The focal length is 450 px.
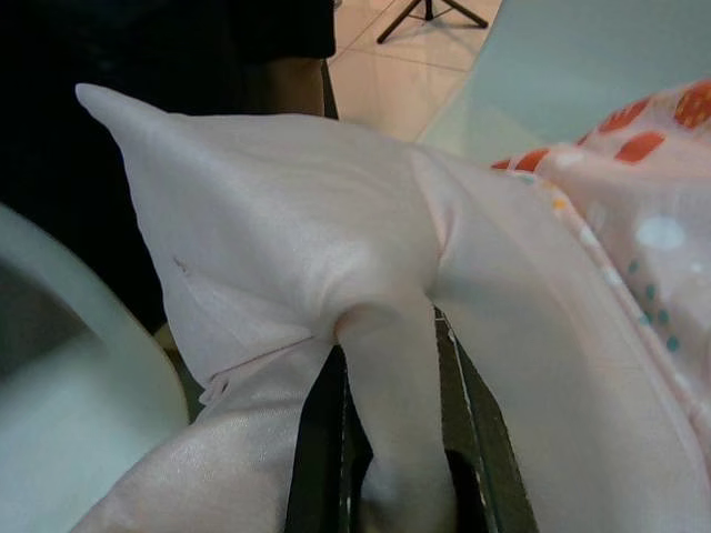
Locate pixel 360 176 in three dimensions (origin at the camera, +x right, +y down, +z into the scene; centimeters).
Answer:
(0.0, -2.2, 11.6)

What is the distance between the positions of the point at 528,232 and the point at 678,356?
0.183 ft

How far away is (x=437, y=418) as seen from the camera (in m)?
0.067

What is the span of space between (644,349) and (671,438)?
0.031 m

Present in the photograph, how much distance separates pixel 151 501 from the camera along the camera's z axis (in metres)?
0.083

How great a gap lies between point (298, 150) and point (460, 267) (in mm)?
51

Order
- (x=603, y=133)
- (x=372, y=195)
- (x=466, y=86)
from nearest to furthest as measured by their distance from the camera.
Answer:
(x=372, y=195), (x=603, y=133), (x=466, y=86)

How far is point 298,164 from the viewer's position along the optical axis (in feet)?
0.357

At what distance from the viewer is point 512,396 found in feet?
0.327

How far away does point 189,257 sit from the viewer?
12.8 centimetres

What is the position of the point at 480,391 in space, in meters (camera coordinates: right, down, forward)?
(0.019, 0.020, 0.071)

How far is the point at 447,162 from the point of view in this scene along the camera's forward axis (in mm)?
163

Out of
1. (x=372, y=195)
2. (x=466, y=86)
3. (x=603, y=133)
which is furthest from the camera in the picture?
(x=466, y=86)

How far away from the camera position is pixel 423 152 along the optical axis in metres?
0.141

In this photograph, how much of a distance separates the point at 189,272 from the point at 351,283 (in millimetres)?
76

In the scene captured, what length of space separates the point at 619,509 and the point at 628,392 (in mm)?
29

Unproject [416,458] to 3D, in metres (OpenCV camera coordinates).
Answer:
(0.008, 0.028, 0.065)

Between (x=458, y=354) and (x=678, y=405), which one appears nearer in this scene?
(x=458, y=354)

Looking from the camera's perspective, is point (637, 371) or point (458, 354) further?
point (637, 371)

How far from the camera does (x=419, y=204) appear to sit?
12.1 centimetres

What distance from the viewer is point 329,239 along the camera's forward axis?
0.265ft

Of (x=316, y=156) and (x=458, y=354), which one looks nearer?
(x=458, y=354)
